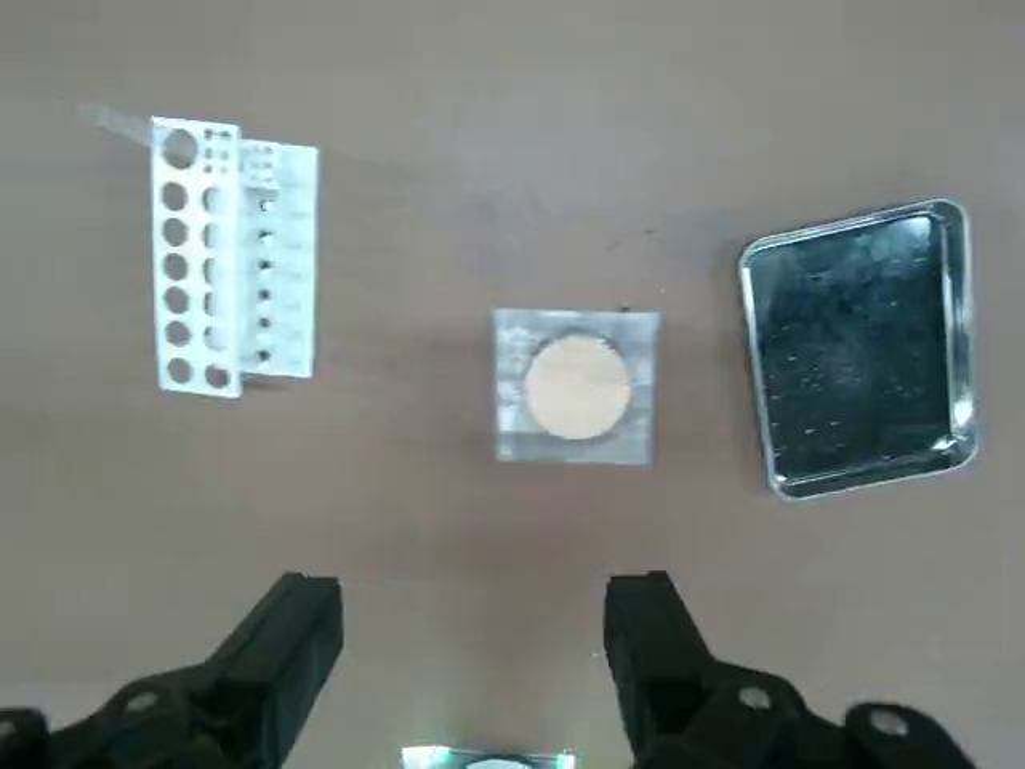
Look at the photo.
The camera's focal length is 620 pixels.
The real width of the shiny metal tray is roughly 8.2 inches.
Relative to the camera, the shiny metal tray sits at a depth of 23.2 inches.
